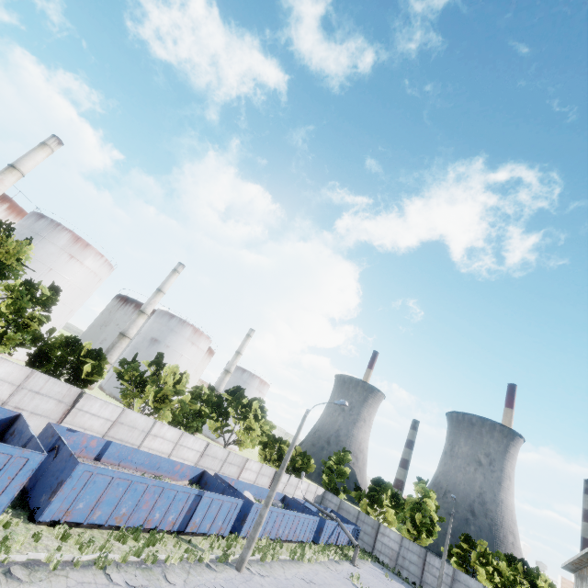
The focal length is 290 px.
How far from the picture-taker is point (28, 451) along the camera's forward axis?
34.3ft

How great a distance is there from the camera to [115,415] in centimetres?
1916

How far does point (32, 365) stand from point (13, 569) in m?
13.6

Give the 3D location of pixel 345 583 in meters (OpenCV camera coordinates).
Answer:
(3.98, 22.20, 22.52)

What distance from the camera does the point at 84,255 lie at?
42031mm

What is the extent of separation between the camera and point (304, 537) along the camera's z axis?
26422 millimetres

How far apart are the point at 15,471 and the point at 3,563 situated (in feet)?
8.56

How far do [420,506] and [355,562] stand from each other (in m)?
14.6

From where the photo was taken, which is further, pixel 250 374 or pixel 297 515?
pixel 250 374

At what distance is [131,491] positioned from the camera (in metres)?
13.6

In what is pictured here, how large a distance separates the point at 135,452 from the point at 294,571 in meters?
13.2

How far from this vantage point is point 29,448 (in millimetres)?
11516

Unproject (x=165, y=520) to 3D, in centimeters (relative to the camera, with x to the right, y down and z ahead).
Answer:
(-660, 1166, 1514)

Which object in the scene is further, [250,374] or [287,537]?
[250,374]

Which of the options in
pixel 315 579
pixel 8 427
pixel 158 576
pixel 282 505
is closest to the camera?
pixel 158 576

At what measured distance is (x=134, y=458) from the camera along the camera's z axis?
17875 mm

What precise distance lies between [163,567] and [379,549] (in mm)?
35907

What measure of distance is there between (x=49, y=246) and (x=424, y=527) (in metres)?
60.6

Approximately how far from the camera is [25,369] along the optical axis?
1555 centimetres

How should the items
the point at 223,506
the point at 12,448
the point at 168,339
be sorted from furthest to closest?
the point at 168,339 → the point at 223,506 → the point at 12,448

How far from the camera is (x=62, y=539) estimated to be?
10898mm

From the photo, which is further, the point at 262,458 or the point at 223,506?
the point at 262,458

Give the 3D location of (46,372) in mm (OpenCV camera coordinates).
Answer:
(-16186, 5135, 19219)
